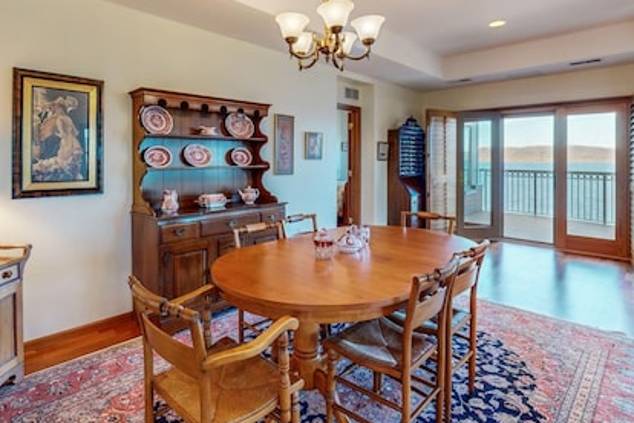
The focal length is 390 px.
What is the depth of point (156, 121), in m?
3.266
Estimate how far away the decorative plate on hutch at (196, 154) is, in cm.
350.6
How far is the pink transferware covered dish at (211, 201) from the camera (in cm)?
343.0
